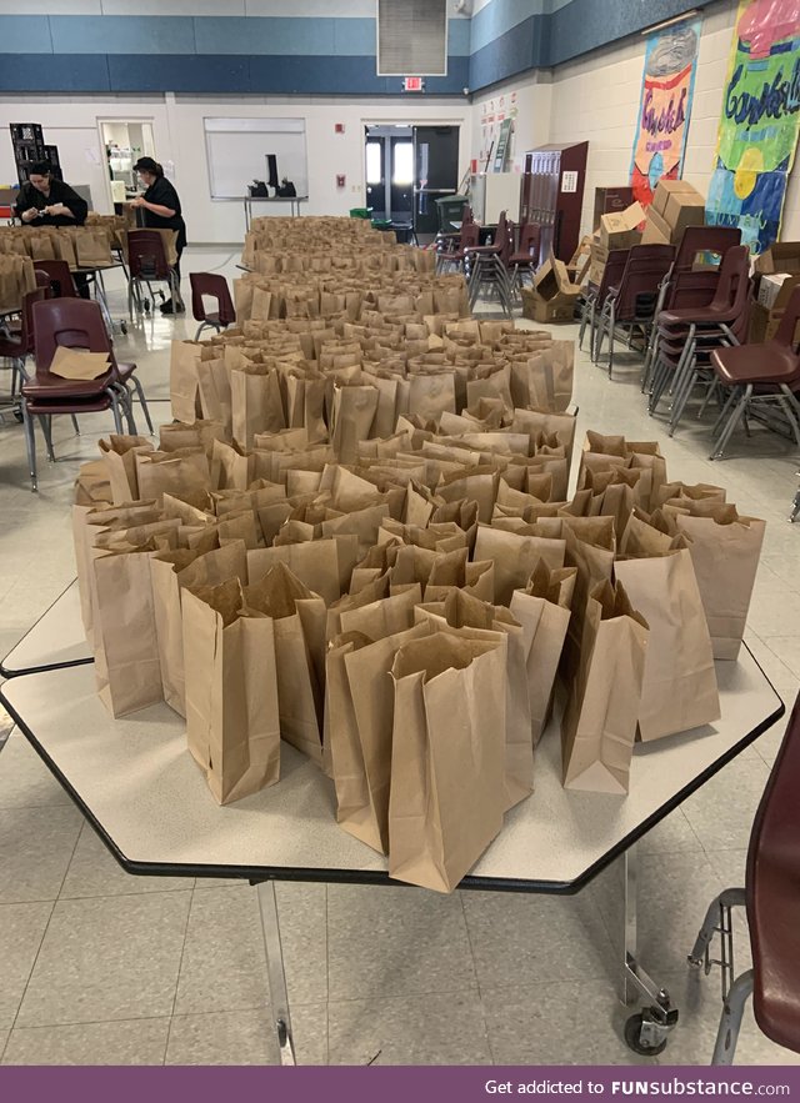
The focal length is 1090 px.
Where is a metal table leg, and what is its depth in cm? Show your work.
Pixel: (633, 971)
Opposite edges: (625, 851), (653, 1056)
Apparent size = sqrt((653 - 625)**2 + (1056 - 851)**2) = 207 px
True size ~ 35.9 cm
Distance = focal length * true size / apparent size = 1090 * 35.9 / 207 = 189.0 cm
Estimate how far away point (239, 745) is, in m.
1.579
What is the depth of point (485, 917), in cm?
215.1
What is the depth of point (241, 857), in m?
1.510
